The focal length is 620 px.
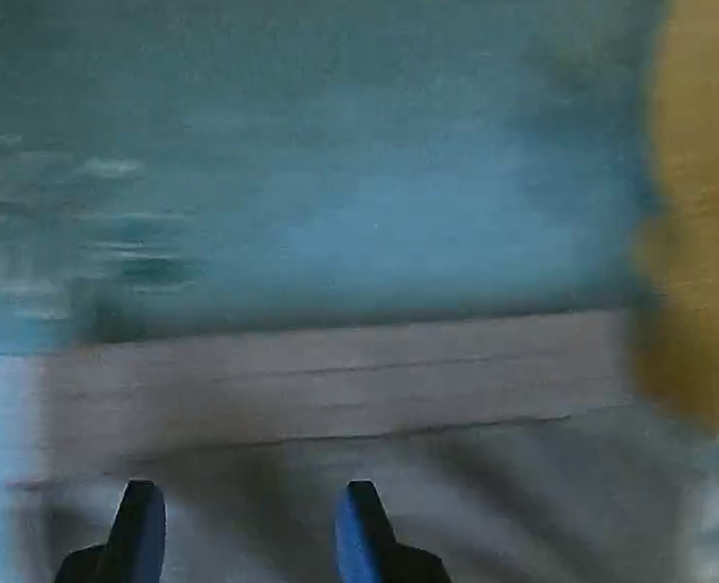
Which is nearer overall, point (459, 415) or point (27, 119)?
point (27, 119)

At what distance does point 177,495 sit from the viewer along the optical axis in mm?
199

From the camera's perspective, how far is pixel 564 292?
260 mm

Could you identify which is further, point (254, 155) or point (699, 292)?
point (699, 292)

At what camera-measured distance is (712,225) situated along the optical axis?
256 millimetres

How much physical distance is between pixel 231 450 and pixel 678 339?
0.713 ft

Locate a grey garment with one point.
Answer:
[300, 556]

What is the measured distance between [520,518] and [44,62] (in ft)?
0.848

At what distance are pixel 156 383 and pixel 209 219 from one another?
0.059 m

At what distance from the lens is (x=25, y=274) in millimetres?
185

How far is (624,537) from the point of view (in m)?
0.268

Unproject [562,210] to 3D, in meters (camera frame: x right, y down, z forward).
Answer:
(0.090, -0.036, 0.262)

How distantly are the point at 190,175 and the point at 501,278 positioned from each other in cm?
12.8

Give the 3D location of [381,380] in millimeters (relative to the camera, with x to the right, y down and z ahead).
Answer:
(8, 32, 227)

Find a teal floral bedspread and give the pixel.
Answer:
(148, 133)

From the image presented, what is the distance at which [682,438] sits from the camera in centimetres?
28.2

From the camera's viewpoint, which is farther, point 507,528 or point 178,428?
point 507,528

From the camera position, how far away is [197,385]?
0.204 m

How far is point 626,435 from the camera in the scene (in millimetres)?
269
